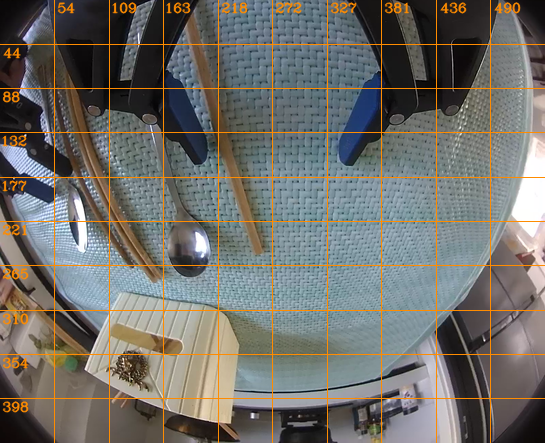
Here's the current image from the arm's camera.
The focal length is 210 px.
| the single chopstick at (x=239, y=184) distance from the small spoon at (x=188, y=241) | 5 centimetres |
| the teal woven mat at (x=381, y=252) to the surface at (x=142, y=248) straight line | 21 centimetres |
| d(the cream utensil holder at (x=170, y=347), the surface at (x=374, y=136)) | 23 centimetres |
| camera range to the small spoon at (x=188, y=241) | 14 centimetres |
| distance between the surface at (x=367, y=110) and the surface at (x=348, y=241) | 10 centimetres |
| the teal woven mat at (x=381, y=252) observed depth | 16 centimetres |
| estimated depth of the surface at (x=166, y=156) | 12 centimetres |
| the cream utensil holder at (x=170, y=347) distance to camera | 16 centimetres |
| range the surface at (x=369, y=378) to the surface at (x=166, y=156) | 67 centimetres |
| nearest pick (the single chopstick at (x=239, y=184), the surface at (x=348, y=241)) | the single chopstick at (x=239, y=184) |
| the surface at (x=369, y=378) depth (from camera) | 42 centimetres |
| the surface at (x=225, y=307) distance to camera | 21 centimetres |
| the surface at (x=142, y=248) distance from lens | 16 centimetres |
